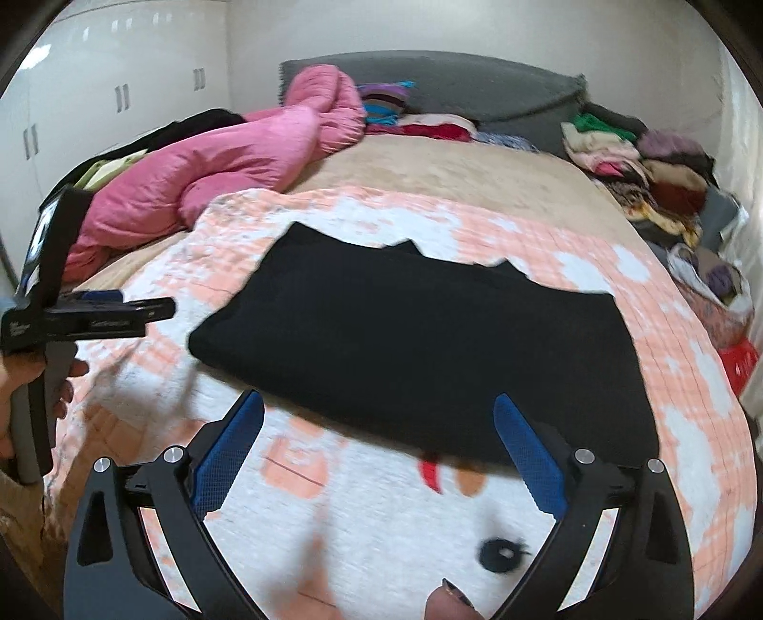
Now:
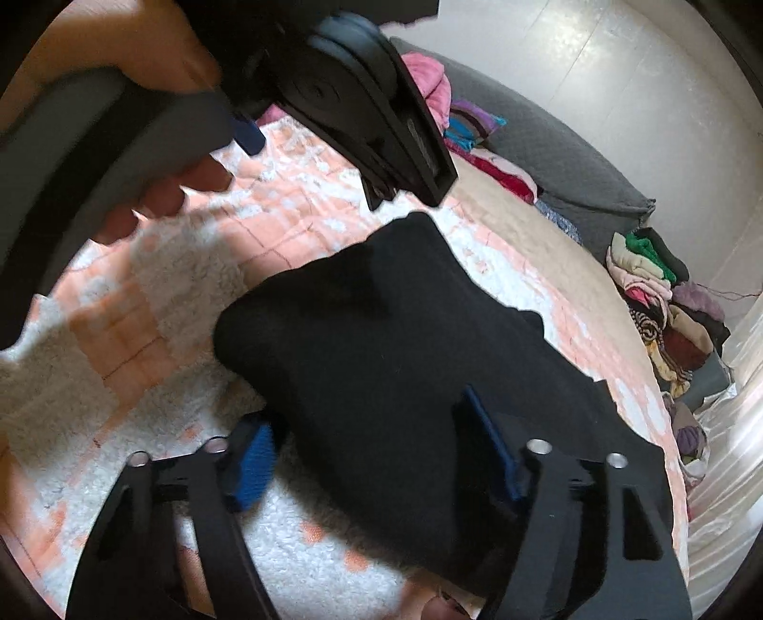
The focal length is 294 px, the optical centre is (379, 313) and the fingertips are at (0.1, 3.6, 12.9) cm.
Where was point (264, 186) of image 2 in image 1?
[209, 258]
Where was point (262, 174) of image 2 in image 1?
[206, 251]
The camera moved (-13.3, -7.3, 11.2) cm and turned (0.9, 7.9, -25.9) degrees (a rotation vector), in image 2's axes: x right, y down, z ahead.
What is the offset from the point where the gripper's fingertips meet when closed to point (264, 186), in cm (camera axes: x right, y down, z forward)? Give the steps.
In image 1: (209, 258)
Lens distortion: too large to triangulate
Estimated depth ≈ 22.1 cm
Right of the camera ≈ -9.8 cm
Down from the camera ≈ -10.9 cm
From the fingertips = (right, down, depth) - fingertips = (-9.8, -10.9, 22.1) - (0.1, 3.6, 12.9) = (-9.9, -14.5, 9.2) cm
Would the fingertips close on that exact spot? no
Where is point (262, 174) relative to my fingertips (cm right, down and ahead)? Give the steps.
In image 1: (206, 251)
Lens distortion: too large to triangulate
Estimated depth ≈ 22.7 cm
Right of the camera ≈ -10.4 cm
Down from the camera ≈ -12.4 cm
From the fingertips = (right, down, depth) - fingertips = (-10.4, -12.4, 22.7) - (0.1, 3.6, 12.9) = (-10.5, -16.0, 9.8) cm
Would the fingertips close on that exact spot? no
